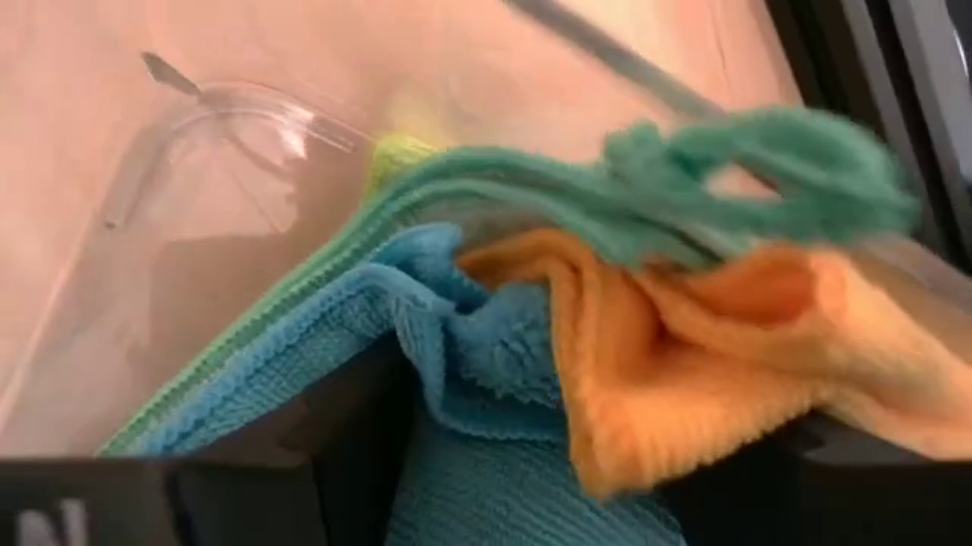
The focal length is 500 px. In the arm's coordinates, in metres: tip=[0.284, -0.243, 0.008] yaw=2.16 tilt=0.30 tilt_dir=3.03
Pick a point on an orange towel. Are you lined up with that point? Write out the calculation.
Orange towel: at (700, 355)
Spot straight below the gripper: (534, 357)
Gap right in the picture: about 0.014 m
Gap up in the picture: about 0.011 m
Picture right, in the arm's axes = (cos(yaw), sin(yaw)) = (cos(2.16), sin(2.16)) = (-0.556, 0.831)
Picture up, in the arm's axes = (-sin(yaw), cos(yaw)) = (-0.831, -0.556)
Move = gap right * picture right + gap up * picture up = 0.014 * (-0.556, 0.831) + 0.011 * (-0.831, -0.556) = (-0.017, 0.006) m
Target = tip + move = (0.284, -0.243) + (-0.017, 0.006) = (0.267, -0.237) m
Distance to move = sqrt((-0.017)^2 + 0.006^2) = 0.018 m
Lined up (within 0.02 m)? 0.018 < 0.02, so yes
